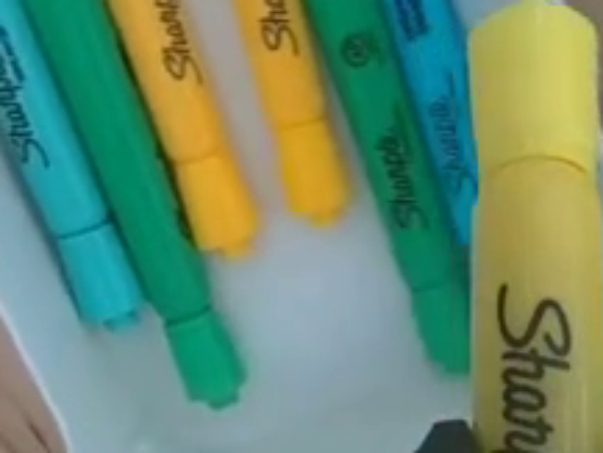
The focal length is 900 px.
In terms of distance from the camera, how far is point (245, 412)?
0.257 m

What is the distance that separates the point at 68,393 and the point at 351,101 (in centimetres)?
10.2

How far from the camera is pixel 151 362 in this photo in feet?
0.833

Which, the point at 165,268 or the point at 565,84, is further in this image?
the point at 165,268

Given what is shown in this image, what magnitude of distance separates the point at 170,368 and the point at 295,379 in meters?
0.035

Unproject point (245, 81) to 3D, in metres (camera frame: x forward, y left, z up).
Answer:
(0.249, 0.014, 0.038)

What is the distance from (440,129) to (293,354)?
7.6 centimetres

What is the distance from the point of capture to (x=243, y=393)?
0.258m

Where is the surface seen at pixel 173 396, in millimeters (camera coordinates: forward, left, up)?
(256, 35, -47)

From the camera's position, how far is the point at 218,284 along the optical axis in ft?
0.837

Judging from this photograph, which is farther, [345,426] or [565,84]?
[345,426]

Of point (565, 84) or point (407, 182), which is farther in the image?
point (407, 182)

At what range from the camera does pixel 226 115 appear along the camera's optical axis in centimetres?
24.9

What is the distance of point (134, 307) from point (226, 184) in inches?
1.60

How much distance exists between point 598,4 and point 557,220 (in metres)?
0.179

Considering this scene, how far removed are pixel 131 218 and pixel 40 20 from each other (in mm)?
52

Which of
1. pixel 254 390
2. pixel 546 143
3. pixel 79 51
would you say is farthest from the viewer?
pixel 254 390

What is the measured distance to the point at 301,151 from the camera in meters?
0.243

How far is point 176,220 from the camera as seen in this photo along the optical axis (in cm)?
24.7

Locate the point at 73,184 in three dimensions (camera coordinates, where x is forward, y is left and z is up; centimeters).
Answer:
(24.2, 5.6, 1.0)

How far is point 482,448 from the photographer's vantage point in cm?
9.3

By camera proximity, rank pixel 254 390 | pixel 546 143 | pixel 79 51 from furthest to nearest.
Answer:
pixel 254 390 → pixel 79 51 → pixel 546 143

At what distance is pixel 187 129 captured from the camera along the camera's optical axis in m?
0.241
